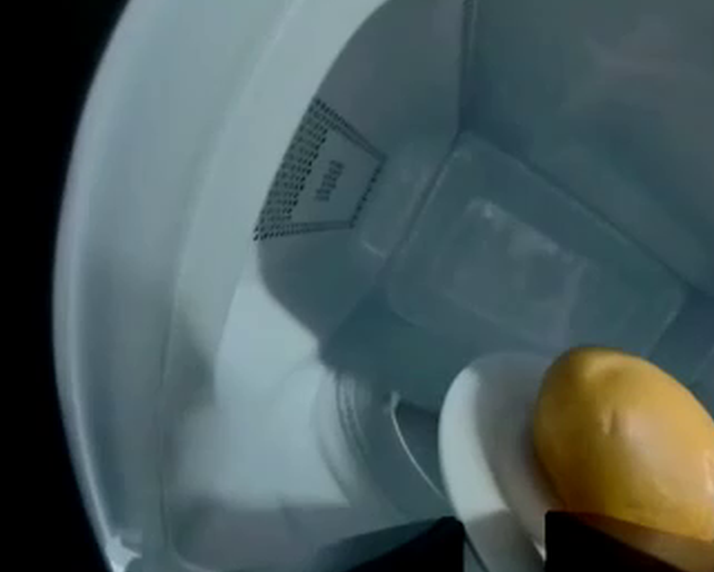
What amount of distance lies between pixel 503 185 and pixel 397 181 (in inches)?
3.60

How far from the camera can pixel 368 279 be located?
0.28 metres

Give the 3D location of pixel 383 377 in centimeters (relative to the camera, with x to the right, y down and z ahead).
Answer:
(1.4, 5.4, 20.1)

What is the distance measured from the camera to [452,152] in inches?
10.74

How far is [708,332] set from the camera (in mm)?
180

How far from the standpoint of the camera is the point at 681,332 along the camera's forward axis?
211mm

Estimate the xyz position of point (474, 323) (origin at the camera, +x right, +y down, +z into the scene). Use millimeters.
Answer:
(105, 33, 295)

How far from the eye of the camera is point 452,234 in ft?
0.95

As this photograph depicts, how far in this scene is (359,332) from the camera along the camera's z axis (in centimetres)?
23.6

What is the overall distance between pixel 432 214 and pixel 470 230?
0.04m

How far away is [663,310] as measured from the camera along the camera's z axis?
0.772 feet

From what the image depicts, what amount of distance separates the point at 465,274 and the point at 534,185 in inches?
3.89

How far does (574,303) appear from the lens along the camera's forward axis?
0.27 m

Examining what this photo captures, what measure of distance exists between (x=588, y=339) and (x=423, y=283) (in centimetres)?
17.2

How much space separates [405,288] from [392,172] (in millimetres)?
102

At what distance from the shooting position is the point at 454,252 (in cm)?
29.1

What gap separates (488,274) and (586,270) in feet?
0.31

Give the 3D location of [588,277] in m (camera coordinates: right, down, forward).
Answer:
(0.206, -0.016, 0.260)
